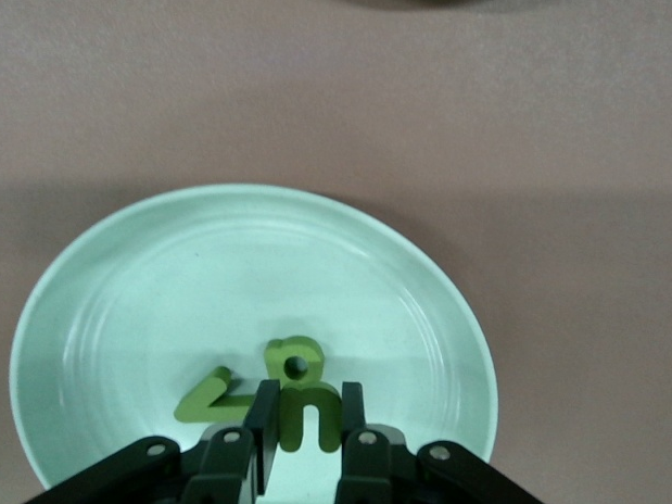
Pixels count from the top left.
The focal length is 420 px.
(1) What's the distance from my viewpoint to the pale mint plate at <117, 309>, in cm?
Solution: Roughly 17.7 cm from the viewpoint.
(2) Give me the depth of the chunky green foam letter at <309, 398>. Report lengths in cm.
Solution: Around 15.1 cm.
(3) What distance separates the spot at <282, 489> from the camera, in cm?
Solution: Its depth is about 20.7 cm.
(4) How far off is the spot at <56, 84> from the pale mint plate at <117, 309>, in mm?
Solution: approx 91 mm
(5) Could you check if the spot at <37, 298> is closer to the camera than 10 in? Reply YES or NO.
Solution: YES
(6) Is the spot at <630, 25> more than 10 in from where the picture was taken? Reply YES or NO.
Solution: NO
